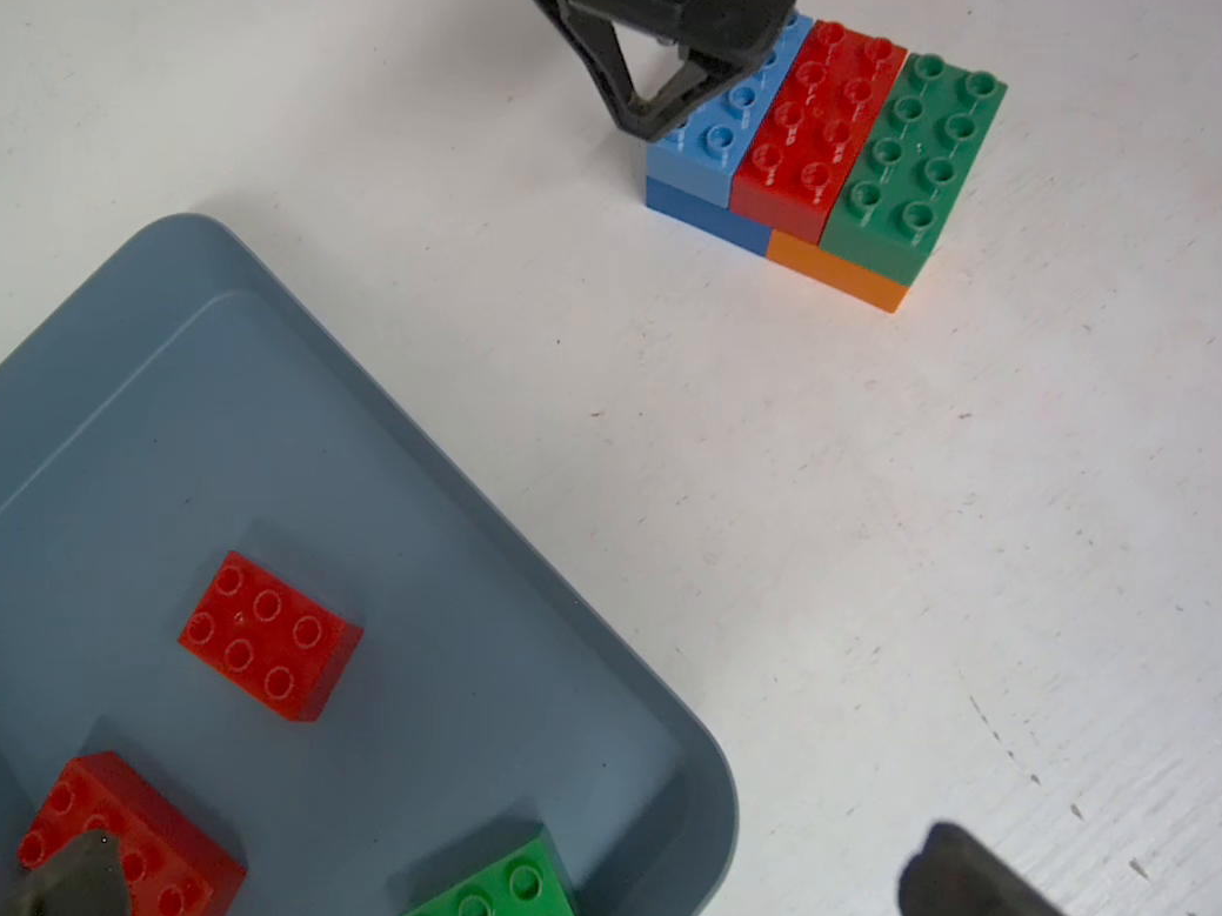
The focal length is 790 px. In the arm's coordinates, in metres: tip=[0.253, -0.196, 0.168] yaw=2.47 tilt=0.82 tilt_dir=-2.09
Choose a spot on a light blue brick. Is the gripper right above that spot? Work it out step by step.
Light blue brick: pixel (723, 126)
Where the gripper would land: (608, 773)
Error right in the picture ≈ 0.049 m
Error up in the picture ≈ 0.183 m
Picture right, in the arm's axes = (cos(yaw), sin(yaw)) = (cos(2.47), sin(2.47)) = (-0.783, 0.622)
Picture up, in the arm's axes = (-sin(yaw), cos(yaw)) = (-0.622, -0.783)
Move = error right × picture right + error up × picture up = 0.049 × (-0.783, 0.622) + 0.183 × (-0.622, -0.783) = (-0.152, -0.113) m
New position = tip + move = (0.253, -0.196) + (-0.152, -0.113) = (0.101, -0.309) m
Distance to move = √((-0.152)² + (-0.113)²) = 0.189 m
Lined up (within 0.02 m)? 0.189 ≥ 0.02, so no
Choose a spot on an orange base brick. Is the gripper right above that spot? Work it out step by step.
Orange base brick: pixel (841, 272)
Where the gripper would land: (608, 773)
Error right in the picture ≈ 0.086 m
Error up in the picture ≈ 0.147 m
Picture right, in the arm's axes = (cos(yaw), sin(yaw)) = (cos(2.47), sin(2.47)) = (-0.783, 0.622)
Picture up, in the arm's axes = (-sin(yaw), cos(yaw)) = (-0.622, -0.783)
Move = error right × picture right + error up × picture up = 0.086 × (-0.783, 0.622) + 0.147 × (-0.622, -0.783) = (-0.159, -0.062) m
New position = tip + move = (0.253, -0.196) + (-0.159, -0.062) = (0.094, -0.258) m
Distance to move = √((-0.159)² + (-0.062)²) = 0.171 m
Lined up (within 0.02 m)? 0.171 ≥ 0.02, so no
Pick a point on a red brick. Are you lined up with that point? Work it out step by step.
Red brick: pixel (269, 635)
Where the gripper would land: (608, 773)
Error right in the picture ≈ -0.104 m
Error up in the picture ≈ 0.040 m
Picture right, in the arm's axes = (cos(yaw), sin(yaw)) = (cos(2.47), sin(2.47)) = (-0.783, 0.622)
Picture up, in the arm's axes = (-sin(yaw), cos(yaw)) = (-0.622, -0.783)
Move = error right × picture right + error up × picture up = -0.104 × (-0.783, 0.622) + 0.040 × (-0.622, -0.783) = (0.057, -0.096) m
New position = tip + move = (0.253, -0.196) + (0.057, -0.096) = (0.310, -0.292) m
Distance to move = √(0.057² + (-0.096)²) = 0.112 m
Lined up (within 0.02 m)? 0.112 ≥ 0.02, so no
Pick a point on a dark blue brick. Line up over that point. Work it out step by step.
Dark blue brick: pixel (699, 206)
Where the gripper would land: (608, 773)
Error right in the picture ≈ 0.041 m
Error up in the picture ≈ 0.175 m
Picture right, in the arm's axes = (cos(yaw), sin(yaw)) = (cos(2.47), sin(2.47)) = (-0.783, 0.622)
Picture up, in the arm's axes = (-sin(yaw), cos(yaw)) = (-0.622, -0.783)
Move = error right × picture right + error up × picture up = 0.041 × (-0.783, 0.622) + 0.175 × (-0.622, -0.783) = (-0.141, -0.112) m
New position = tip + move = (0.253, -0.196) + (-0.141, -0.112) = (0.112, -0.308) m
Distance to move = √((-0.141)² + (-0.112)²) = 0.180 m
Lined up to begin with (within 0.02 m)? 0.180 ≥ 0.02, so no
